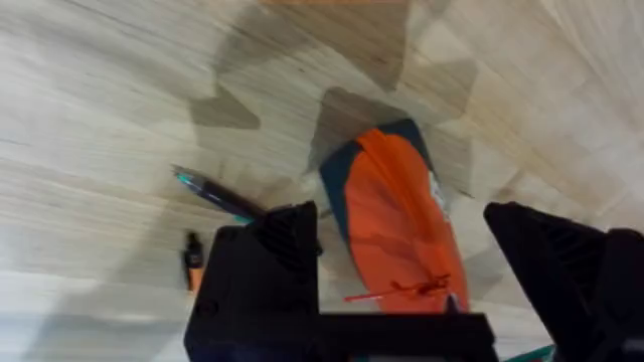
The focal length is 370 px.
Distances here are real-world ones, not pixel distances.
Checking: how far is point <575, 35> from point <22, 262>? Answer: around 40.5 cm
How far back from the lens is point <242, 164>? Answer: around 24.2 cm
Is point <615, 79> in front of point <387, 180>, as seen from the camera? (Y/N) Answer: N
